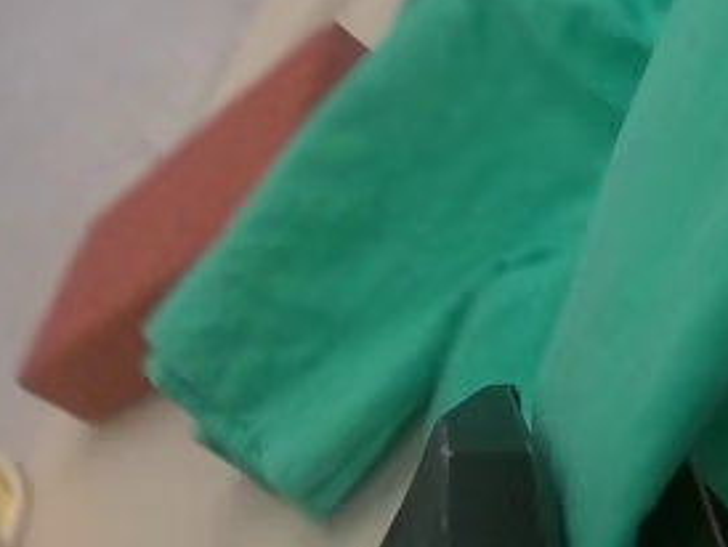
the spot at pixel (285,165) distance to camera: 22.9 centimeters
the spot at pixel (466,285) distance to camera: 22.8 centimeters
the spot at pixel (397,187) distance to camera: 22.5 centimeters
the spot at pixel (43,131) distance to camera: 68.3 centimeters
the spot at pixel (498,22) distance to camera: 21.3 centimeters
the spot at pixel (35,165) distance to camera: 67.6 centimeters
